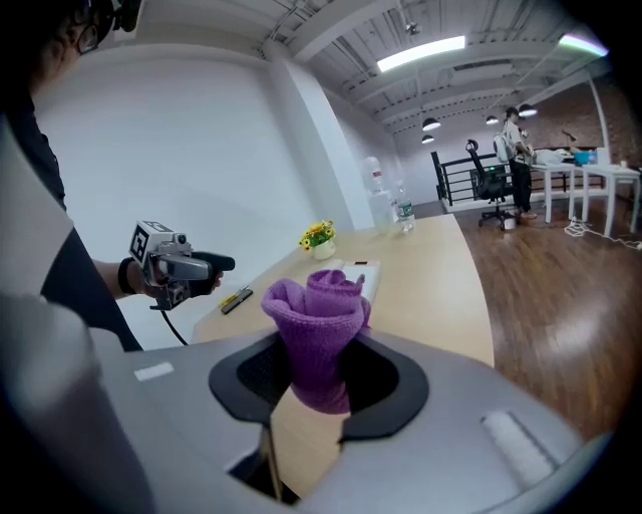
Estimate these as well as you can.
At which pixel can you see the cloth, and how far away, in metres?
<312, 310>, 0.09 metres
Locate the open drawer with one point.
I don't see any open drawer in this image.
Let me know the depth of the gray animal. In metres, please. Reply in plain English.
I can't tell, because I don't see any gray animal.
